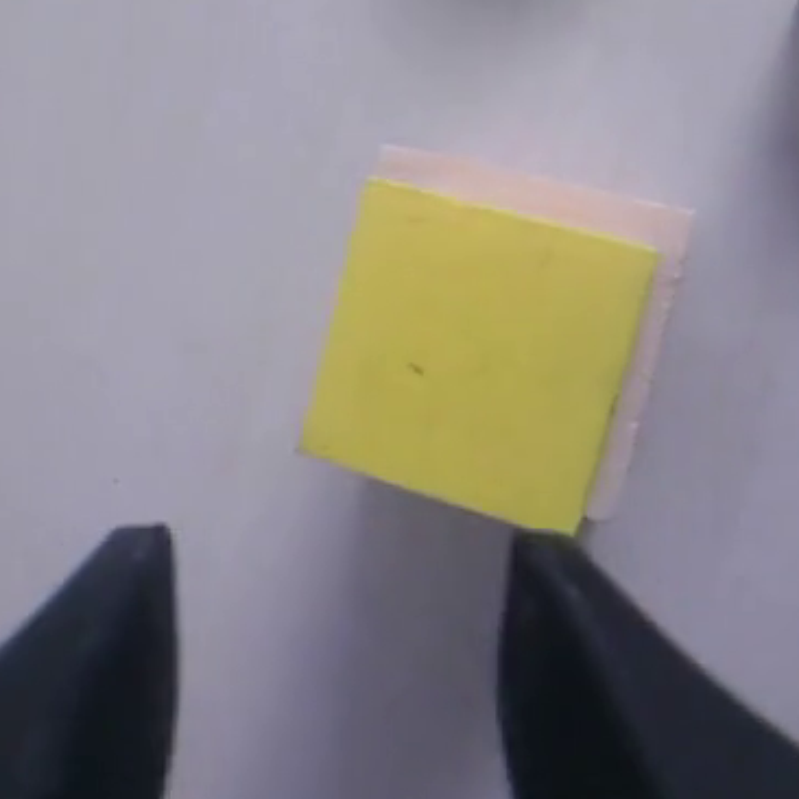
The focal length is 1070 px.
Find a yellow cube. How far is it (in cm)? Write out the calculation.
Pixel: (483, 350)
Edge pixels: (333, 320), (618, 393)
Size in the image = √((618 − 333)² + (393 − 320)²) = 294 px
Real size ≈ 5.7 cm
Depth = focal length × real size ÷ size in the image = 1070 × 5.7 ÷ 294 = 20.7 cm
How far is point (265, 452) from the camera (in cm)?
36.8
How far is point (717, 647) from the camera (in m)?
0.333
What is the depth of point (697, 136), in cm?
33.0
